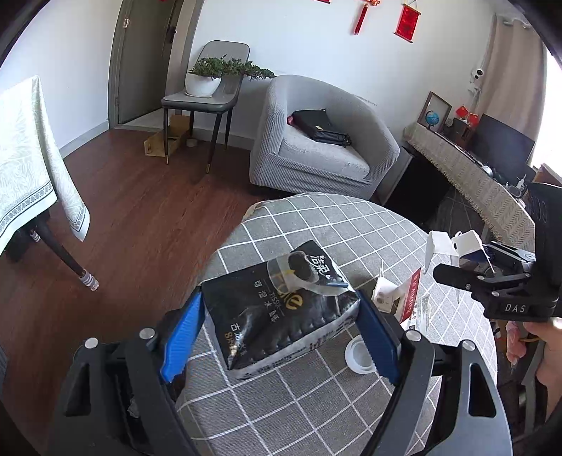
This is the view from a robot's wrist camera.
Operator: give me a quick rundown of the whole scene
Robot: A gripper with blue-tipped jaws is holding a dark, shiny package over a table with a grey cloth with a white grid pattern. Behind it are a grey armchair with a dark item on the seat and a chair with a potted plant, on a dark wood floor. A second black gripper device is at the right edge, with a hand near it.
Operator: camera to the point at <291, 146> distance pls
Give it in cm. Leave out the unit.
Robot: 93.6
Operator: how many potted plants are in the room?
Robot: There is one potted plant.
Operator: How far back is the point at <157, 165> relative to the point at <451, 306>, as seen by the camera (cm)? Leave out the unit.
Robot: 94.6
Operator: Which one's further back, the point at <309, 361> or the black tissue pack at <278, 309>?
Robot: point at <309, 361>
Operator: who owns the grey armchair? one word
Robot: Unknown
